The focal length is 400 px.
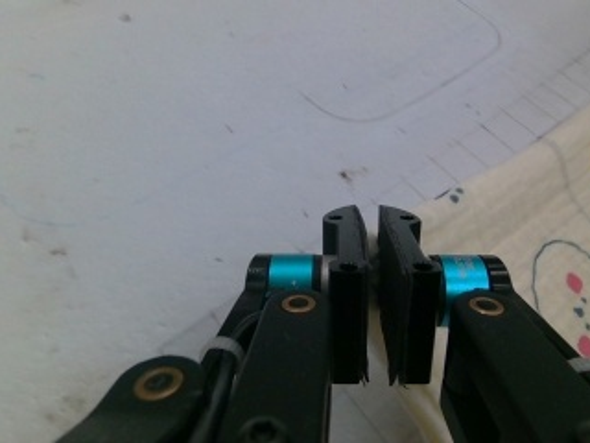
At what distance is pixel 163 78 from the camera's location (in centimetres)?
20.2

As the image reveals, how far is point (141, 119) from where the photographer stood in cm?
18.7

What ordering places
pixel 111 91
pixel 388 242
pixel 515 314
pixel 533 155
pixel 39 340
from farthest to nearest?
1. pixel 111 91
2. pixel 533 155
3. pixel 39 340
4. pixel 388 242
5. pixel 515 314

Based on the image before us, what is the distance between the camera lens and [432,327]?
78 millimetres

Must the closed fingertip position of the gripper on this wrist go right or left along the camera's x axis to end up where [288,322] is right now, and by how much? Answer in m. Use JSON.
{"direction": "left", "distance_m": 0.020}

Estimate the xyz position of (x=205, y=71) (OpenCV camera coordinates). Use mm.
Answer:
(-45, -76, 206)

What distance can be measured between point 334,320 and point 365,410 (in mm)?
62

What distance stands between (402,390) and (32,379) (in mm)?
112

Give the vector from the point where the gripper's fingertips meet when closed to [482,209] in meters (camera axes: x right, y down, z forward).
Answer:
(0.058, -0.012, 0.046)

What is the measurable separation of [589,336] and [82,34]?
0.271 meters

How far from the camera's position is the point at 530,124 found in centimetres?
19.9

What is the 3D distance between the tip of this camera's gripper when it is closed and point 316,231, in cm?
4.8

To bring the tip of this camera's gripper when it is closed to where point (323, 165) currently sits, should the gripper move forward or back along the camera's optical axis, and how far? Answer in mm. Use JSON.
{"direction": "forward", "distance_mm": 65}

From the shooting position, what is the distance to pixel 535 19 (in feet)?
0.829

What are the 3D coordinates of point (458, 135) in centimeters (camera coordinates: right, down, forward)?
(8.1, -4.2, 19.1)

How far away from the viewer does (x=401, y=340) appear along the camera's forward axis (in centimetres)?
8.1

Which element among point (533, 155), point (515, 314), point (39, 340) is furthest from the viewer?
point (533, 155)

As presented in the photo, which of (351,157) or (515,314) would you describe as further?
(351,157)

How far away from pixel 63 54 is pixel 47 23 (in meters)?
0.028

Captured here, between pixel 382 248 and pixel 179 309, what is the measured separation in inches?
3.08

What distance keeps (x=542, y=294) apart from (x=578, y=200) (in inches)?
2.18

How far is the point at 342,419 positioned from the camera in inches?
4.88

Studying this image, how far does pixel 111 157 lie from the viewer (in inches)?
6.86

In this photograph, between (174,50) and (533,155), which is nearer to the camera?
(533,155)

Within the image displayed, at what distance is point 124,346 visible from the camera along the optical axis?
0.134m

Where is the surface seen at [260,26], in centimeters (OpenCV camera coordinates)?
(-1.9, -11.0, 22.8)

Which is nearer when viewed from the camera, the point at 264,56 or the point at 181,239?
the point at 181,239
